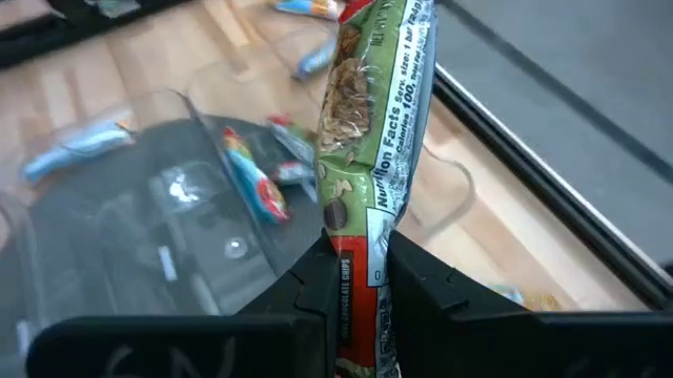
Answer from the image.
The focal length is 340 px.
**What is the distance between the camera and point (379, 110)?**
91 mm

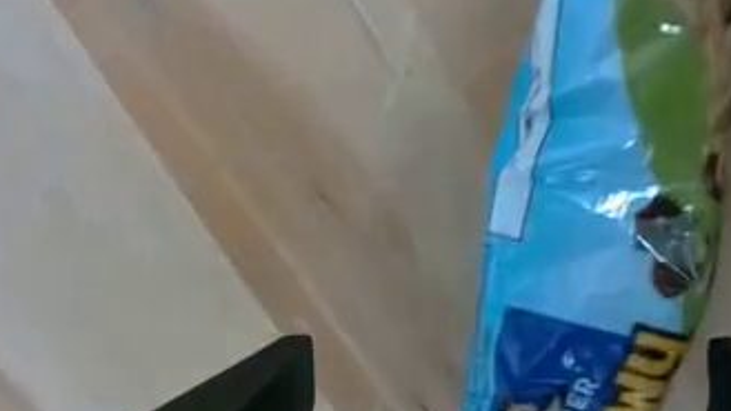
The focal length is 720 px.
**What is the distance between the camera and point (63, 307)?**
133 mm

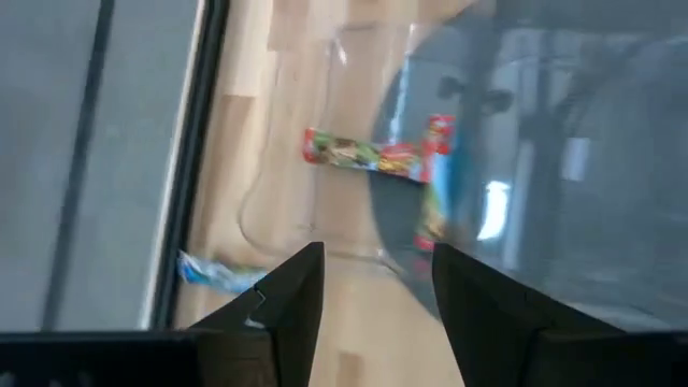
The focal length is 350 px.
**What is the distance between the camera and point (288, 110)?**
387 mm

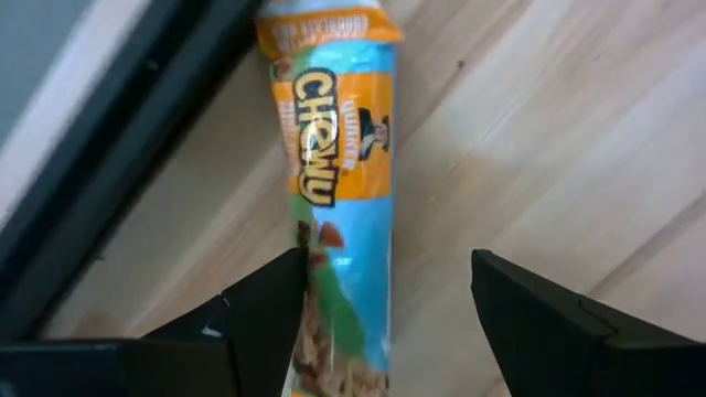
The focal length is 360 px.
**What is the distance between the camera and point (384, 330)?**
115 mm

